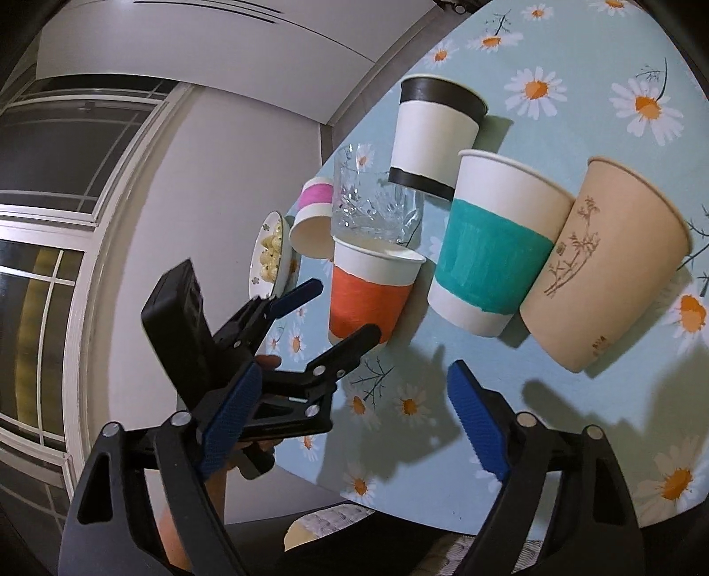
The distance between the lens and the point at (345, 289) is 8.3 inches.
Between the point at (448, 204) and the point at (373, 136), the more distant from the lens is the point at (373, 136).
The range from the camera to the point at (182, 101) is 35.4 inches.
